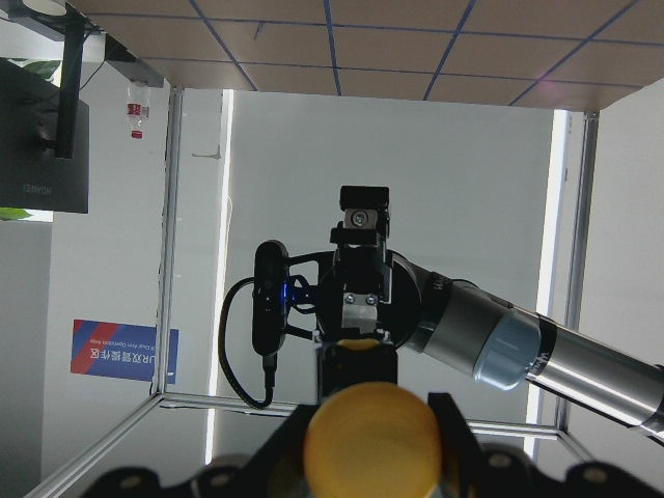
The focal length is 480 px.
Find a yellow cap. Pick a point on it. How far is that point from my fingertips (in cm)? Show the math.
Where the fingertips would meet: pixel (370, 426), depth ≈ 16.0 cm
Yellow cap: pixel (371, 441), depth ≈ 12.5 cm
Ahead = object depth - fingertip depth = 12.5 - 16.0 = -3.5 cm
Right of the fingertips ≈ -0.2 cm
Down from the fingertips ≈ -0.9 cm
Distance = √(ahead² + right² + down²) = √((-3.5)² + (-0.2)² + (-0.9)²) = 3.6 cm
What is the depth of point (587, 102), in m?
1.270
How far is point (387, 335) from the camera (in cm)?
28.9
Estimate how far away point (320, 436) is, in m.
0.129
